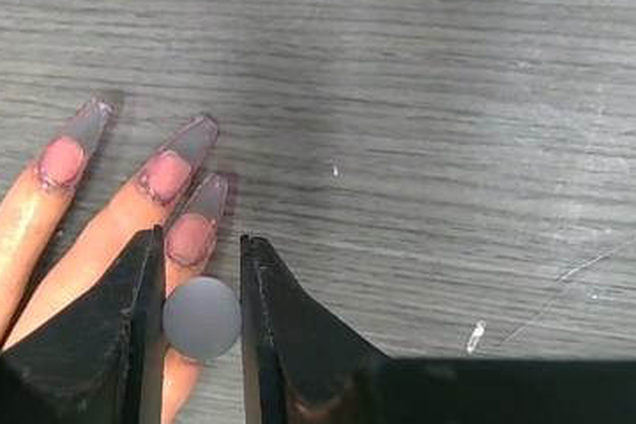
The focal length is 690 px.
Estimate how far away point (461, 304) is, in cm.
16.8
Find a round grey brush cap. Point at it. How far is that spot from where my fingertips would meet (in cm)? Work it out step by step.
Where the fingertips would meet: at (206, 256), depth: about 14.9 cm
Round grey brush cap: at (204, 310), depth: about 11.9 cm
Forward = object depth - fingertip depth = 11.9 - 14.9 = -3.0 cm
Right of the fingertips: about 0.0 cm
Down from the fingertips: about 0.6 cm
Straight-line distance = sqrt(forward^2 + right^2 + down^2) = sqrt((-3.0)^2 + 0.0^2 + 0.6^2) = 3.1 cm
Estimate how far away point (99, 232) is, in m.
0.166
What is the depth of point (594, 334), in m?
0.163
